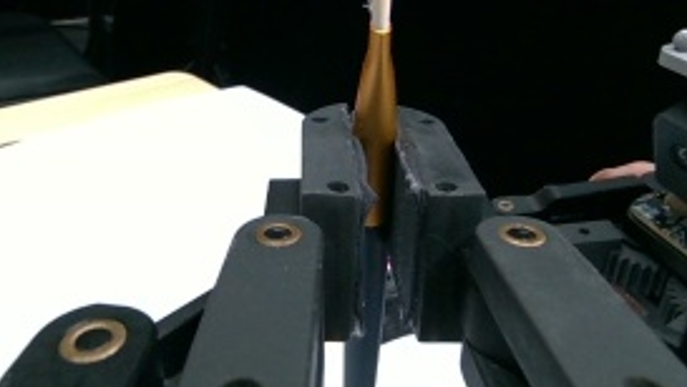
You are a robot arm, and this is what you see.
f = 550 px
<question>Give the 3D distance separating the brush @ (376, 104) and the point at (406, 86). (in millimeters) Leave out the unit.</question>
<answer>1102</answer>
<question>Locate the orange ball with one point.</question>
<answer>No orange ball visible.</answer>
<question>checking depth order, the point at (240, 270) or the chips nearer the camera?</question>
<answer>Not in view.</answer>
